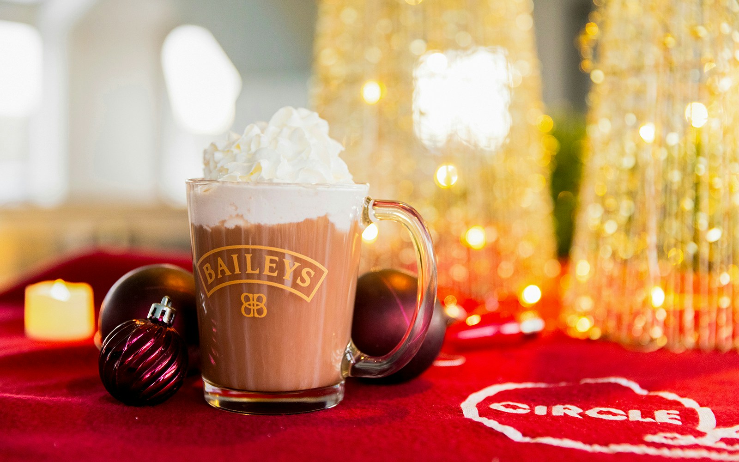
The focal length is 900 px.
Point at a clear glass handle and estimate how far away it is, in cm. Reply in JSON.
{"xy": [423, 296], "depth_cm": 42.9}
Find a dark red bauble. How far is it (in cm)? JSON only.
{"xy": [393, 321], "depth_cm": 46.8}
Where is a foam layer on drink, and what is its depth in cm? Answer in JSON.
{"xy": [274, 203], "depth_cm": 40.5}
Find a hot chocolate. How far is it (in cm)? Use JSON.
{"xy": [287, 268], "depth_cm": 41.1}
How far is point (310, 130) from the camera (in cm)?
43.4
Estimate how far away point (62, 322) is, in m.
0.569
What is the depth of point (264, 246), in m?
0.408
